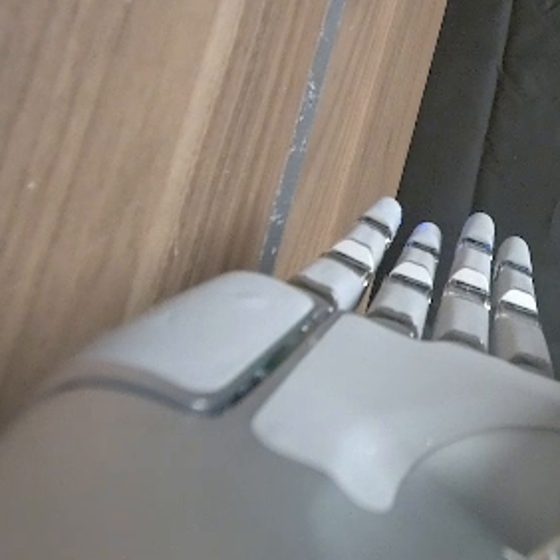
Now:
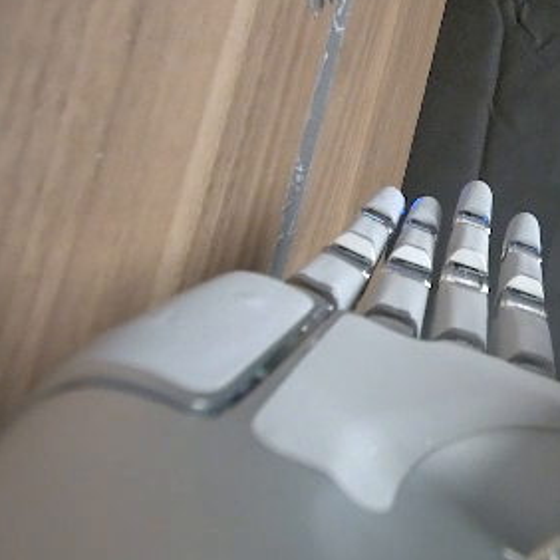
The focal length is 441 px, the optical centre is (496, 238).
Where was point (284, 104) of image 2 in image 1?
[298, 15]
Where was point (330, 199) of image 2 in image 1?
[340, 132]
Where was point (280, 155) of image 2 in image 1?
[293, 68]
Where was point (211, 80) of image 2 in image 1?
out of view
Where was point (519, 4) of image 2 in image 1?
out of view
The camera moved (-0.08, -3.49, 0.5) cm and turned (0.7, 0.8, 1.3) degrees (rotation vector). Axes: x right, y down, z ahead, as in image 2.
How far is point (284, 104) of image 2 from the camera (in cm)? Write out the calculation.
In image 1: (298, 15)
Lens distortion: small, but non-square pixels can throw off triangulation
Depth by eye ≈ 20.1 cm
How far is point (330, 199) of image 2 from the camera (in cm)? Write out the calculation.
In image 1: (340, 132)
Lens distortion: small, but non-square pixels can throw off triangulation
Depth by eye ≈ 28.4 cm
